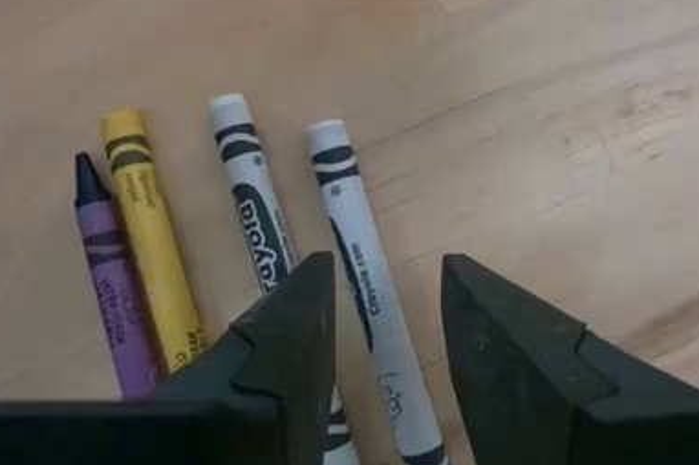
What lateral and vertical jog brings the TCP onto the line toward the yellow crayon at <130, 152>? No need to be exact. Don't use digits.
Left by five centimetres, up by two centimetres

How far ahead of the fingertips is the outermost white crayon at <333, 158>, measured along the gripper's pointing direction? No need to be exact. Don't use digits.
Two centimetres

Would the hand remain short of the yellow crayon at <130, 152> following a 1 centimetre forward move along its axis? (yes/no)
Yes

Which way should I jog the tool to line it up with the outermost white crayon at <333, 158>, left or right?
Left

